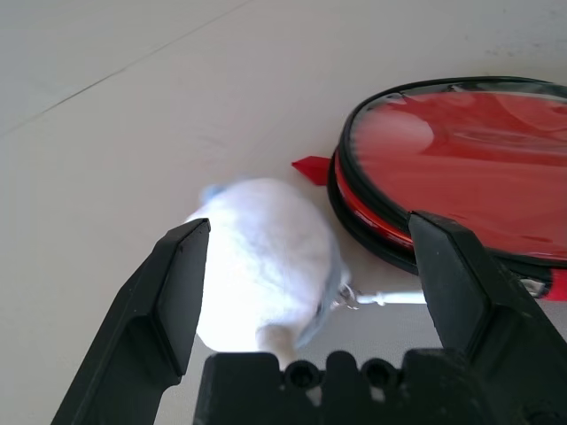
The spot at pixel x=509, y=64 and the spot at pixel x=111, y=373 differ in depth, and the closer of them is the spot at pixel x=111, y=373.
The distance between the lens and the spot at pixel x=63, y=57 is 45 centimetres.
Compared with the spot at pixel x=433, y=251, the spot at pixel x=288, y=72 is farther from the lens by 26 centimetres.
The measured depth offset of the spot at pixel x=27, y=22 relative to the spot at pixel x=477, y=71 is 22 centimetres.
